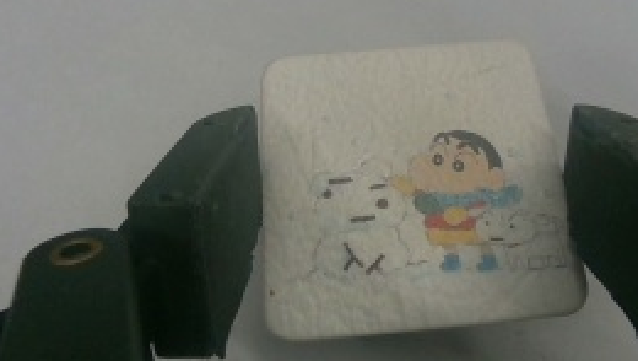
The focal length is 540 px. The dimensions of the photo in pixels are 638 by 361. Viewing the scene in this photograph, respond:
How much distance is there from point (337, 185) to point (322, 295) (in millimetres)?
18

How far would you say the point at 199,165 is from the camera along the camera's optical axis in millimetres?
77

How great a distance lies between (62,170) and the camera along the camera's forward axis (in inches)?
5.14

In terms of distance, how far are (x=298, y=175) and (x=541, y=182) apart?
0.041 meters

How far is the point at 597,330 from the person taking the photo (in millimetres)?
108

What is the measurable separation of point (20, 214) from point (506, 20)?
5.12 inches

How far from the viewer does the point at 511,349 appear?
108 mm

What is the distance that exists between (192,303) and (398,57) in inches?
2.18

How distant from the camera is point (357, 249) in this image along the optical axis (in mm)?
86

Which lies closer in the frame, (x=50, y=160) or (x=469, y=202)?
(x=469, y=202)

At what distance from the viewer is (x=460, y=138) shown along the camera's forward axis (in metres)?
0.090

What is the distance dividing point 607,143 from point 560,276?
0.022 meters

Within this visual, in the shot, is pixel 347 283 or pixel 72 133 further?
pixel 72 133

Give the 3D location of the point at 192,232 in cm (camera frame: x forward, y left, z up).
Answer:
(6.8, 1.5, -0.6)

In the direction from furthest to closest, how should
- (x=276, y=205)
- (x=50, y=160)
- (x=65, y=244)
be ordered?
(x=50, y=160) → (x=276, y=205) → (x=65, y=244)

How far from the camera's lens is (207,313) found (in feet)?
0.236

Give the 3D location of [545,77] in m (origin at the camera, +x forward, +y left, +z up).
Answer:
(0.134, -0.060, 0.027)

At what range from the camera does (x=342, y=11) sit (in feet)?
0.479

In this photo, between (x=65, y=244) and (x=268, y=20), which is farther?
(x=268, y=20)

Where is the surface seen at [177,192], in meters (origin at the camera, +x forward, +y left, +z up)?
(0.070, 0.018, -0.001)

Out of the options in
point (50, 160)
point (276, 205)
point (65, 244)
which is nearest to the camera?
point (65, 244)

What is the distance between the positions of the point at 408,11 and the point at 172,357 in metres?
0.109

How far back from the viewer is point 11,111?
13.8 cm
